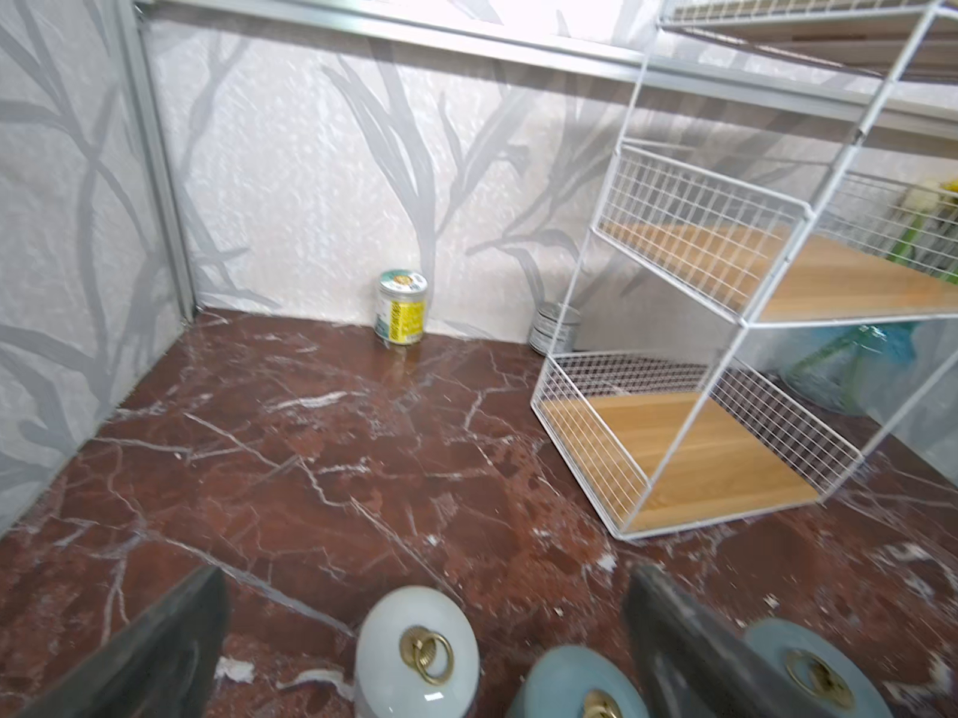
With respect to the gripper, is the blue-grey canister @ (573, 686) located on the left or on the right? Easy: right.
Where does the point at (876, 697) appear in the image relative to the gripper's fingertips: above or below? The point at (876, 697) appears below the gripper's fingertips in the image.
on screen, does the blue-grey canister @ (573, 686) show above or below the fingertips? In the 2D image, the blue-grey canister @ (573, 686) is below the fingertips.
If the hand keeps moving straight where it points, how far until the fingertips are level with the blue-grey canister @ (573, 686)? 2.7 inches in the pointing direction.
